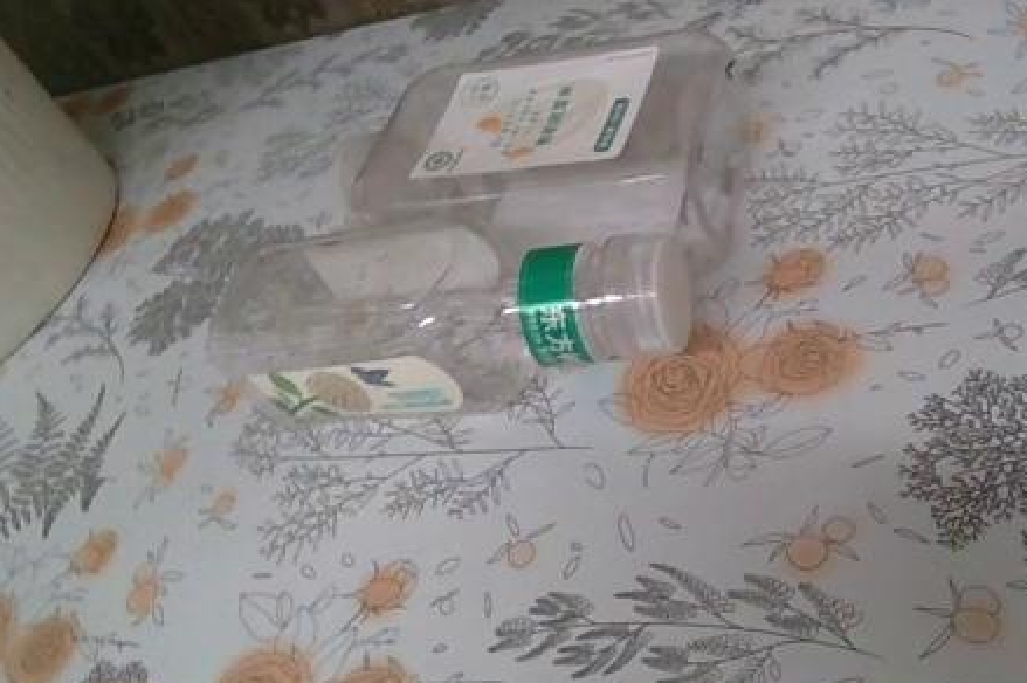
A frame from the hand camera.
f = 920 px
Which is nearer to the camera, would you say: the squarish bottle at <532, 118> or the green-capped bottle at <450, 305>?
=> green-capped bottle
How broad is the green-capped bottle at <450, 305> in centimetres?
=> 6.3
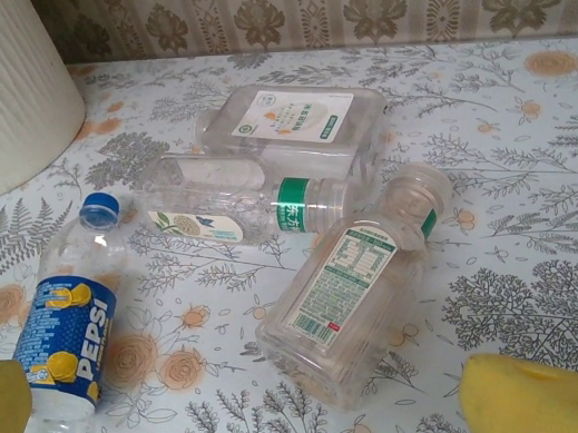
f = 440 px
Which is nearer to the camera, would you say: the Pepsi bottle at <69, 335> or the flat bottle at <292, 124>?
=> Pepsi bottle
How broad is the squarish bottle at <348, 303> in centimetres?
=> 6.7
